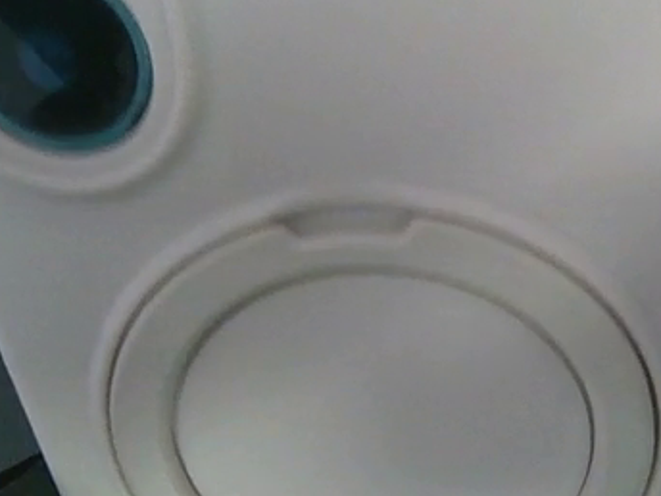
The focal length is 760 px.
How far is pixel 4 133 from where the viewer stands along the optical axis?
71 mm

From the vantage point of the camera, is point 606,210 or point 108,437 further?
point 108,437

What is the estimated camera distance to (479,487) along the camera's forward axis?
8.2 centimetres

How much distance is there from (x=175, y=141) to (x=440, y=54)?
2.5cm

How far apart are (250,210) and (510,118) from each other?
0.026 meters

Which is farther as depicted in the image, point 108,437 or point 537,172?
point 108,437

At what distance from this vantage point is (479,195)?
0.222 feet

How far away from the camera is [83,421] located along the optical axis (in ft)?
0.283

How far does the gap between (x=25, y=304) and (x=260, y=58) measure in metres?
0.036

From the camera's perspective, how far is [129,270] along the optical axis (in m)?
0.077

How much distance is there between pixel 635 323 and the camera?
0.071 meters

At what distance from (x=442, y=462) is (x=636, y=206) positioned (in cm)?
3.5

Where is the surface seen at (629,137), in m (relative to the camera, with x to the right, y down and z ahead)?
(0.026, -0.010, 0.063)

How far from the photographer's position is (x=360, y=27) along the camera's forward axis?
0.062m

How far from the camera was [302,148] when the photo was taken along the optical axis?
6.9cm

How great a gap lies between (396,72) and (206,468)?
5.0 centimetres

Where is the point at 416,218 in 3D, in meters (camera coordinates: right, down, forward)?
(0.008, -0.003, 0.070)

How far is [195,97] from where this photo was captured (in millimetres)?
68

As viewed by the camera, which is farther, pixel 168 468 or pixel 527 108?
pixel 168 468

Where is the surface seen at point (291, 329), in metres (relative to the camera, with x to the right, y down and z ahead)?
(-0.004, 0.008, 0.078)

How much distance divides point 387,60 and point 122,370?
1.68 inches
